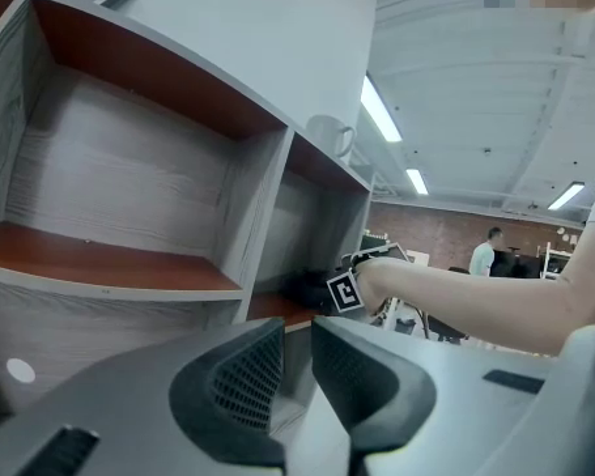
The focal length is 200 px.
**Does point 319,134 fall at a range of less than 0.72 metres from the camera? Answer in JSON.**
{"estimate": true}

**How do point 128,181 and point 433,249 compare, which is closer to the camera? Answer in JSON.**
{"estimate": "point 128,181"}

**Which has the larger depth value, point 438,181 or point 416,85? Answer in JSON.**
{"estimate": "point 438,181"}

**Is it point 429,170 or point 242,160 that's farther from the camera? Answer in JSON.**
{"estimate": "point 429,170"}

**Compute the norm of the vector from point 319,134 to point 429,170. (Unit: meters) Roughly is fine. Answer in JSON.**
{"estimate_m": 3.9}

